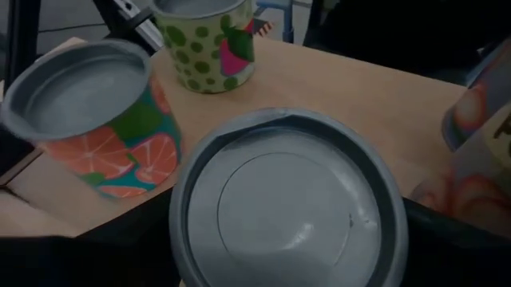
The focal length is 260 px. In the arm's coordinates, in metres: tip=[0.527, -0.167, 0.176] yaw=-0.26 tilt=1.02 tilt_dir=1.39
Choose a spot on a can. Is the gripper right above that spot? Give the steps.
Can: at (287, 208)
Spot straight below the gripper: (281, 190)
Error right in the picture: about 0.003 m
Error up in the picture: about -0.019 m
Picture right, in the arm's axes = (cos(yaw), sin(yaw)) = (cos(-0.26), sin(-0.26)) = (0.966, -0.257)
Picture up, in the arm's axes = (-sin(yaw), cos(yaw)) = (0.257, 0.966)
Move = error right * picture right + error up * picture up = 0.003 * (0.966, -0.257) + (-0.019) * (0.257, 0.966) = (-0.002, -0.019) m
Goal = tip + move = (0.527, -0.167) + (-0.002, -0.019) = (0.525, -0.186) m
Distance to move = sqrt((-0.002)^2 + (-0.019)^2) = 0.019 m
Lined up (within 0.02 m)? 0.019 < 0.02, so yes
